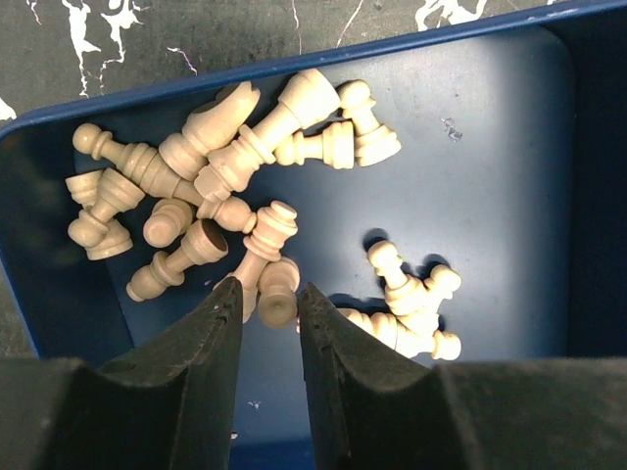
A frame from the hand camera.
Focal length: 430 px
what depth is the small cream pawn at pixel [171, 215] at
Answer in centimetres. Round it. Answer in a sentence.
The camera is separated from the small cream pawn at pixel [171, 215] by 15 cm.
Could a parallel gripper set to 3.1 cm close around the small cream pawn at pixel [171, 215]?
Yes
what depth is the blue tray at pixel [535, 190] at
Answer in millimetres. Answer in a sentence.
From the viewpoint of this photo, the blue tray at pixel [535, 190] is 158 mm away.
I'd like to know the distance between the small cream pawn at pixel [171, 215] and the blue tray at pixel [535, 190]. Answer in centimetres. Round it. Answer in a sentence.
The small cream pawn at pixel [171, 215] and the blue tray at pixel [535, 190] are 13 cm apart.
